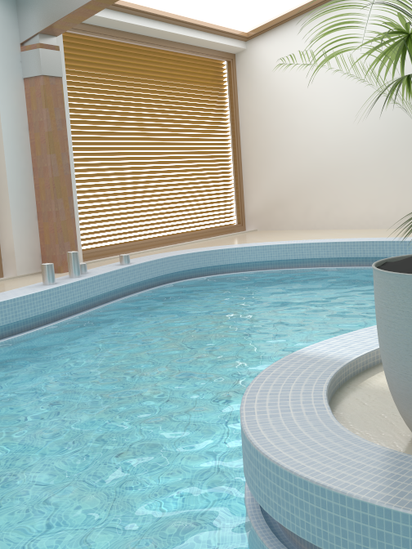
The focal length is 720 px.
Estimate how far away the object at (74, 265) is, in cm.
717.9
